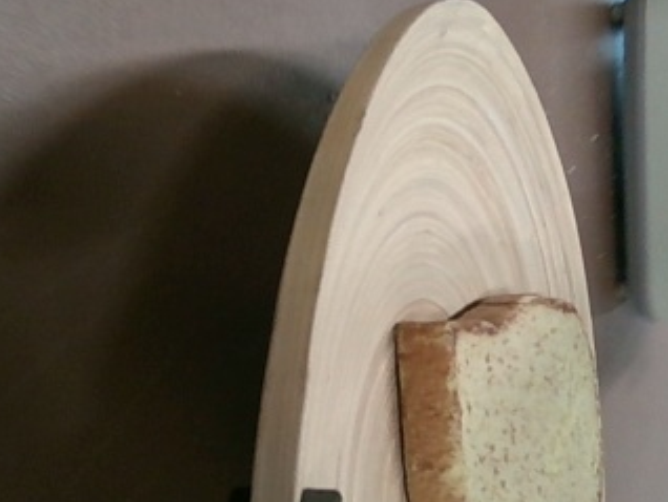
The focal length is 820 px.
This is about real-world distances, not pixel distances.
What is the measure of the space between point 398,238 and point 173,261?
0.203 ft

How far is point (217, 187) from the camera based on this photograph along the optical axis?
0.750 ft

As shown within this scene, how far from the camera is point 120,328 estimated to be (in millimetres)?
202

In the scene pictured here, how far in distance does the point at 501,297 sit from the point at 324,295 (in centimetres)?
14.8

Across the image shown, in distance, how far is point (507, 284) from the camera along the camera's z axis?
0.936ft

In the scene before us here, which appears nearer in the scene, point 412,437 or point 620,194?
point 412,437

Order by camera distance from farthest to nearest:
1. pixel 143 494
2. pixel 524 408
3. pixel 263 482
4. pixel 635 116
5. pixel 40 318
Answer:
pixel 635 116, pixel 524 408, pixel 143 494, pixel 40 318, pixel 263 482

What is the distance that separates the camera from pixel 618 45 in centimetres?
54.0

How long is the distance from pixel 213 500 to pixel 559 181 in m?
0.17

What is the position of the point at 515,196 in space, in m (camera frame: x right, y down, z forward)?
(0.063, -0.019, 0.285)

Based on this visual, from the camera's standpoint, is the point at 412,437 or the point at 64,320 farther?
the point at 412,437

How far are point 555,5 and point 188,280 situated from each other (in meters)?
0.31

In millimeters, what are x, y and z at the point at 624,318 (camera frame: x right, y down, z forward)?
(207, 48, 576)

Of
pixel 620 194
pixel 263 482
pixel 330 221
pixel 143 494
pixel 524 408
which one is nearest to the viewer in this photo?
pixel 263 482

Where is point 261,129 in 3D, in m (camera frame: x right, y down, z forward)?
(-0.022, -0.036, 0.244)

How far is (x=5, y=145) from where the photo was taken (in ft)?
0.57

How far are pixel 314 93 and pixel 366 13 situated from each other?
0.147 feet

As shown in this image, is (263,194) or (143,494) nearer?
(143,494)

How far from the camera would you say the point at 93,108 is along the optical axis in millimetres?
193

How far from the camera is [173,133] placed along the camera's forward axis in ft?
0.70

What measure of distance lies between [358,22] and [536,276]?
11.2 centimetres

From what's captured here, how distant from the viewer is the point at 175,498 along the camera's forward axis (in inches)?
8.57

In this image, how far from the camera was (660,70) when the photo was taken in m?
0.49
